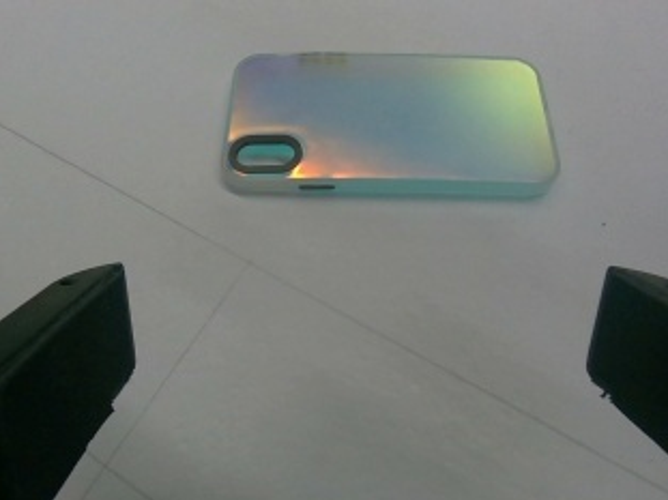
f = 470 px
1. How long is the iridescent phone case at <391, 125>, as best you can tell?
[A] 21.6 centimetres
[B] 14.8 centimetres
[B] 14.8 centimetres
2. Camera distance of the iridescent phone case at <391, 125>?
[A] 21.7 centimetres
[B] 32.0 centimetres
[A] 21.7 centimetres
